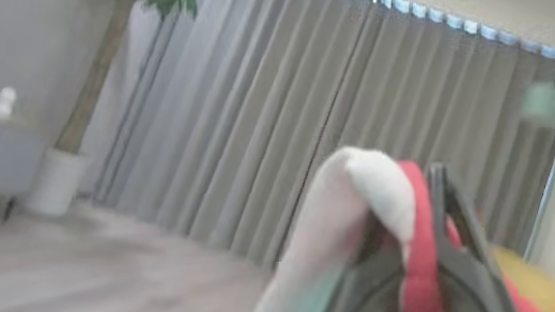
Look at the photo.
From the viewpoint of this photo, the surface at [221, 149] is 382.3 centimeters away.
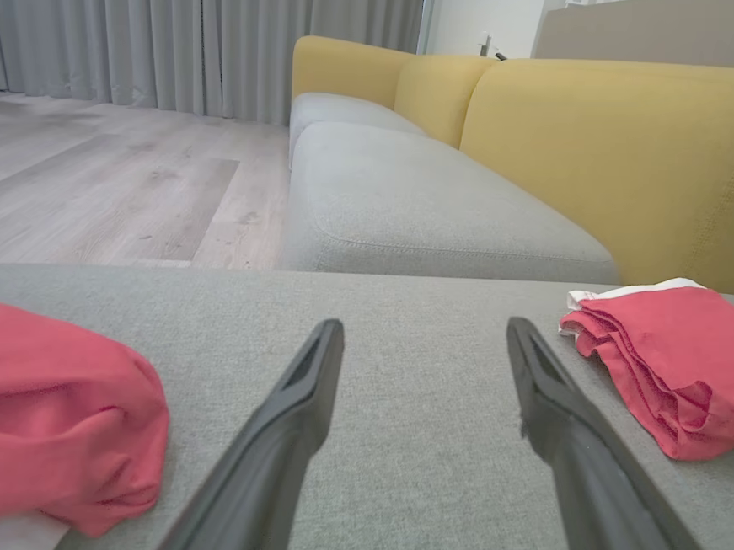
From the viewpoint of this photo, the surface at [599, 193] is 81.8 centimeters away.
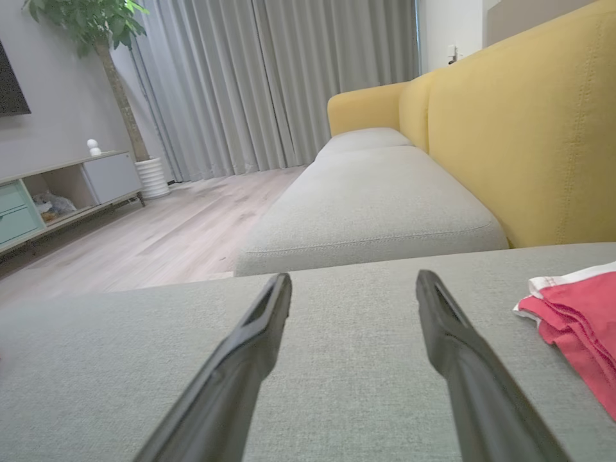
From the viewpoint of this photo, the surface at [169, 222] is 234.2 centimeters away.
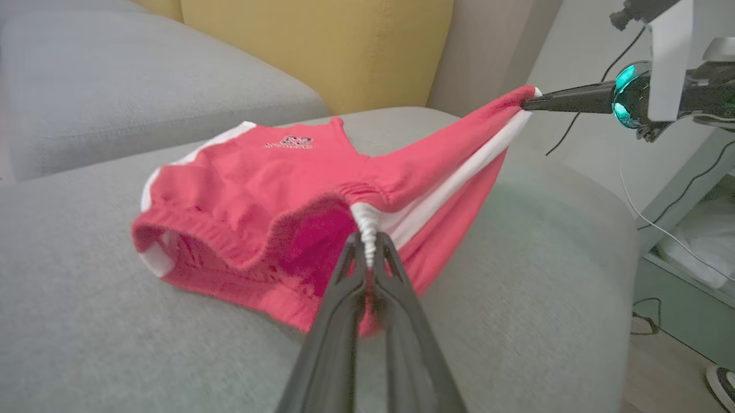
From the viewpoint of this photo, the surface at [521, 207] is 33.4 centimeters away.
